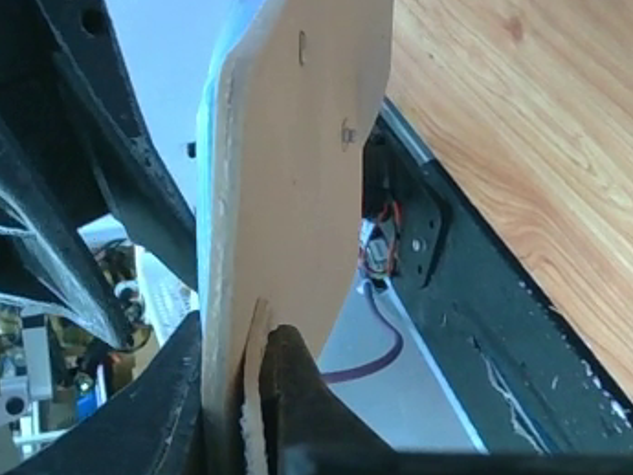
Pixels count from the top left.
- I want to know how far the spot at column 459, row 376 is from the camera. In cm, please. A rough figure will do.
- ~54 centimetres.
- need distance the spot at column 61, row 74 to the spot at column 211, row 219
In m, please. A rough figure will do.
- ~0.11 metres.
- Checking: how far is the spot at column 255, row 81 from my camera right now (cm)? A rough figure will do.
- ~13 centimetres.
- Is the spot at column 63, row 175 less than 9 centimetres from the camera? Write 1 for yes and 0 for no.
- 0
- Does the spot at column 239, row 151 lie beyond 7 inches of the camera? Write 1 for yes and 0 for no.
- 0
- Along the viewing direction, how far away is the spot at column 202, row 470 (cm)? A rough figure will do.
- ~10 centimetres.
